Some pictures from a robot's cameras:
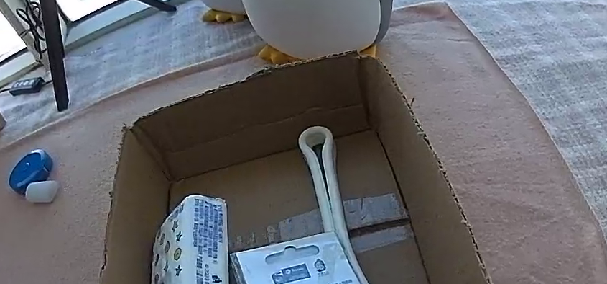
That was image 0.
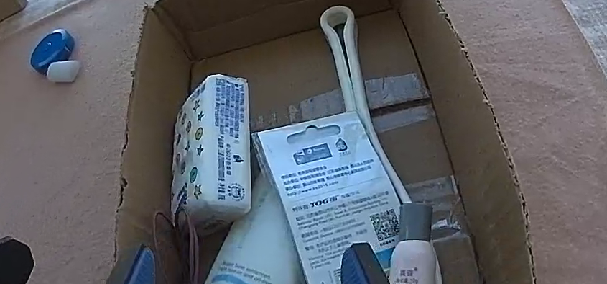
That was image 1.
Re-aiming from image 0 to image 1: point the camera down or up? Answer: down
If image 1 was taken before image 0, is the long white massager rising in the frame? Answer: no
